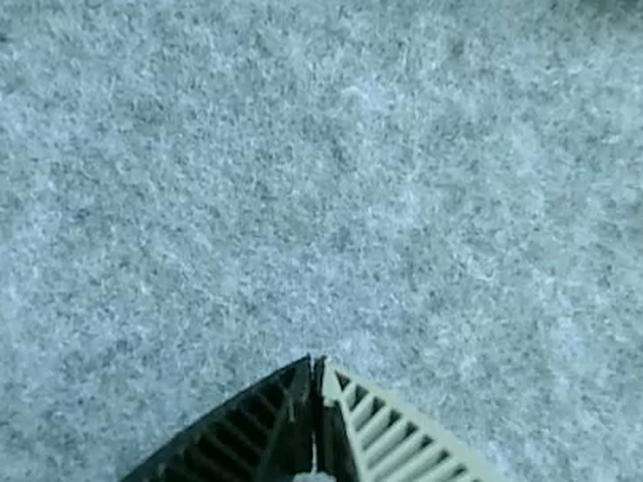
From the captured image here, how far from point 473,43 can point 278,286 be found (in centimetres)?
5.8

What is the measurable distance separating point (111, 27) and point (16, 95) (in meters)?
0.022

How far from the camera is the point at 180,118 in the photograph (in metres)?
0.136

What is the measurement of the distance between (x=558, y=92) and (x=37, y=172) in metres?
0.098

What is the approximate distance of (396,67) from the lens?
0.135m

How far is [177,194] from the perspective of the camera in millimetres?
135

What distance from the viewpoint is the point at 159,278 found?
0.438 feet

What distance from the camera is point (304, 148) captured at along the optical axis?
13.4 cm

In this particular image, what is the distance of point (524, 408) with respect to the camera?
12.7 centimetres

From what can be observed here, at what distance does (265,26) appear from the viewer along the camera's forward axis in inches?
5.40

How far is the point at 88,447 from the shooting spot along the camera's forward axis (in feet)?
0.429

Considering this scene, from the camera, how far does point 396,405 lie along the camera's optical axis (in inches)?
4.19

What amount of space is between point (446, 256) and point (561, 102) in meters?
0.035

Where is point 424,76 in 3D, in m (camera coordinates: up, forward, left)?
(0.030, 0.134, -0.019)

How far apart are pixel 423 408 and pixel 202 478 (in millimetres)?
46

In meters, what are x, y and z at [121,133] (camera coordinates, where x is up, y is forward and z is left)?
(0.020, 0.137, 0.037)

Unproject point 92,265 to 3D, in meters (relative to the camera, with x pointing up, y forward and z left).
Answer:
(-0.005, 0.134, 0.042)
